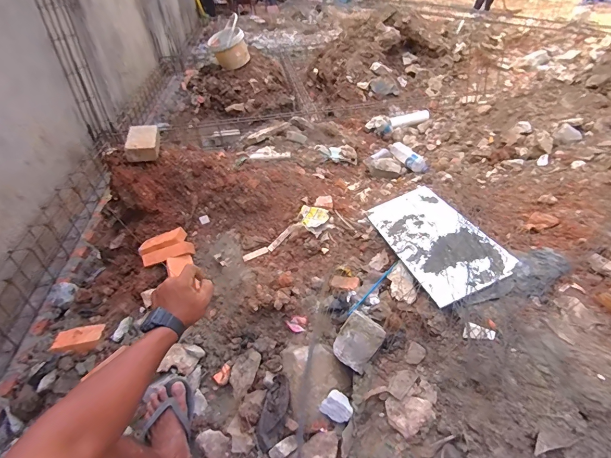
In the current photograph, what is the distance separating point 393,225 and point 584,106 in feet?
3.400

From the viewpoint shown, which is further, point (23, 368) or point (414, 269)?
point (23, 368)

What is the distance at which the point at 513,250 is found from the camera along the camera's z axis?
93.2cm

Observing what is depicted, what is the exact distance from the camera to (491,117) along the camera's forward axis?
1772 millimetres

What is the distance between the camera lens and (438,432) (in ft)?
2.530

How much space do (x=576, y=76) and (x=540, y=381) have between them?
1586 millimetres

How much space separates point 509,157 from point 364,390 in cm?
106.3

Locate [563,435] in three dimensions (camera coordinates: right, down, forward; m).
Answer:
(0.496, 0.397, 0.645)

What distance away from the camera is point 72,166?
7.527 ft

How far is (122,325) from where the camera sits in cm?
122.0

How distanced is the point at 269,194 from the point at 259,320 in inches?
19.92

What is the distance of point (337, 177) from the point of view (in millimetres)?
1603

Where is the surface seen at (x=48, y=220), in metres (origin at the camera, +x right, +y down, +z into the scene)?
(-1.277, -0.043, 1.788)

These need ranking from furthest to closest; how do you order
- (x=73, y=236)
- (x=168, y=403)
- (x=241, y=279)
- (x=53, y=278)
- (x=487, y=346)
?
1. (x=73, y=236)
2. (x=53, y=278)
3. (x=241, y=279)
4. (x=168, y=403)
5. (x=487, y=346)

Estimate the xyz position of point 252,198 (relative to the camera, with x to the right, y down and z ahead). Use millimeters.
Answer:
(-197, -117, 1313)

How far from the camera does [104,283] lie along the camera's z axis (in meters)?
1.463

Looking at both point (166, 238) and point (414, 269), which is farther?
point (166, 238)

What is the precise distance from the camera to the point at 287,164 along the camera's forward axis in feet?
5.058

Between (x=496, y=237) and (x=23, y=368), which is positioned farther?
(x=23, y=368)

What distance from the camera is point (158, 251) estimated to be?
125.4 centimetres

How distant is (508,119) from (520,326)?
4.325 ft

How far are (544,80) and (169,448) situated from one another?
2.126 metres

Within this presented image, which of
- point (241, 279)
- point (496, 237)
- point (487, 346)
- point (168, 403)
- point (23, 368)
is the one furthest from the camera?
point (23, 368)
